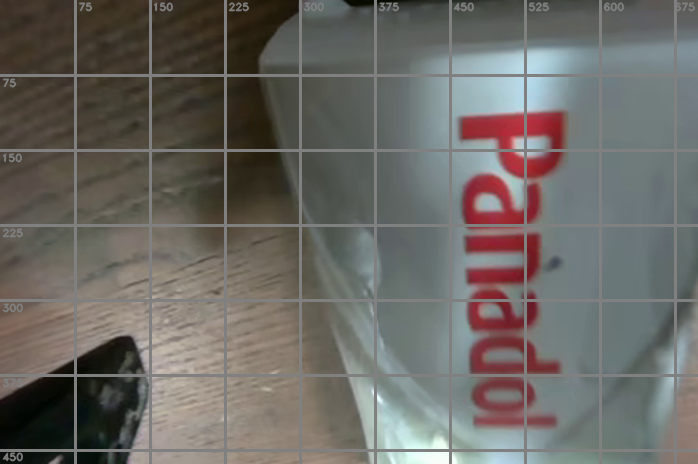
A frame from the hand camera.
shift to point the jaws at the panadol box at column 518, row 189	0.01m to the right / 0.04m up
